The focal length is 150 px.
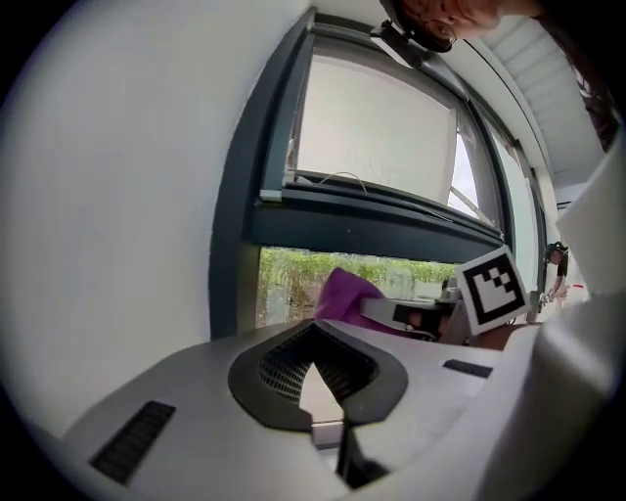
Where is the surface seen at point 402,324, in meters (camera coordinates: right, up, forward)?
(0.095, -0.080, 0.132)

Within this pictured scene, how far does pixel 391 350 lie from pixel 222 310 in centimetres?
20.1

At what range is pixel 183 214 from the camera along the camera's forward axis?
12.1cm

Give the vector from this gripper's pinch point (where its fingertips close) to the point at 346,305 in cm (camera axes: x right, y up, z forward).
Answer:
(4.0, -2.5, 8.4)

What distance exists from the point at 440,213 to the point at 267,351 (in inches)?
14.98

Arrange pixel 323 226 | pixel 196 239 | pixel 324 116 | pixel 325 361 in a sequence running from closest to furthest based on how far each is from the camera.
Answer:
pixel 325 361 → pixel 196 239 → pixel 323 226 → pixel 324 116

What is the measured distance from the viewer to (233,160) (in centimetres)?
17.8

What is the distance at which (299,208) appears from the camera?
0.758 feet

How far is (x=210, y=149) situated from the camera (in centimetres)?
14.1

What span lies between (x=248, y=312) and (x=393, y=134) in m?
0.803

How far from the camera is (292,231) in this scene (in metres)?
0.231

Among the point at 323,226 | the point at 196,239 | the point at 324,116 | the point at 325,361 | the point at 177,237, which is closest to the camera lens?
the point at 325,361

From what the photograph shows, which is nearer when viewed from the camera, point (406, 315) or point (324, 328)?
point (324, 328)

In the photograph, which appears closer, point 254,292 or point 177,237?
point 177,237

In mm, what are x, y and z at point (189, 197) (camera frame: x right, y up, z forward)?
(-131, 55, 126)

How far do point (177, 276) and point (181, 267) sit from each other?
0.010 metres

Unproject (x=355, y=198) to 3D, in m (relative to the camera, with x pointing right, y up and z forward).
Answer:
(0.070, 0.083, 0.228)

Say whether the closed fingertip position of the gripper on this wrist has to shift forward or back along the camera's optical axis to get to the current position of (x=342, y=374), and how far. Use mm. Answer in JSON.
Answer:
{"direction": "back", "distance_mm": 39}

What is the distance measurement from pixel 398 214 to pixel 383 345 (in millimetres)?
233

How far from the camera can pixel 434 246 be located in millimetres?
269

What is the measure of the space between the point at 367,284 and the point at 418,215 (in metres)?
0.171

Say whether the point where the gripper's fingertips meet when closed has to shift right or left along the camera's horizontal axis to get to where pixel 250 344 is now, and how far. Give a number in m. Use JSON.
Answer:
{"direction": "left", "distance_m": 0.041}

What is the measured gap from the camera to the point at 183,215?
0.397ft

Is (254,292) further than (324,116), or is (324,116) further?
(324,116)

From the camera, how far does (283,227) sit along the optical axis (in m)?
0.229

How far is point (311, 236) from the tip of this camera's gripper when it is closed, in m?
0.145

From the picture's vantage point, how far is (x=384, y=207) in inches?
9.13
